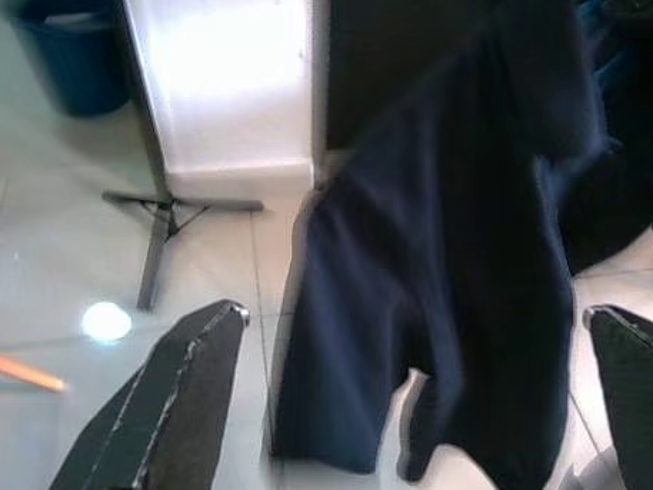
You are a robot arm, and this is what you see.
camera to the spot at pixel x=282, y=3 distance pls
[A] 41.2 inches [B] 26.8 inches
[A] 41.2 inches
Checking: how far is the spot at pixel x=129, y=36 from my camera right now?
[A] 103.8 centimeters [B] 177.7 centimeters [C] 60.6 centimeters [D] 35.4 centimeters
[A] 103.8 centimeters
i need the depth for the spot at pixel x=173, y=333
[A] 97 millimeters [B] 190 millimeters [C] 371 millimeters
[A] 97 millimeters
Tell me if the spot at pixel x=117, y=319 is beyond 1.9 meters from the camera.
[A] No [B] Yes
[A] No
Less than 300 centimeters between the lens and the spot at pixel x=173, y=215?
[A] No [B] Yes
[B] Yes
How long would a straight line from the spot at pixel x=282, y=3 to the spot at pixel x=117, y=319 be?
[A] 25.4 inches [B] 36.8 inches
[A] 25.4 inches
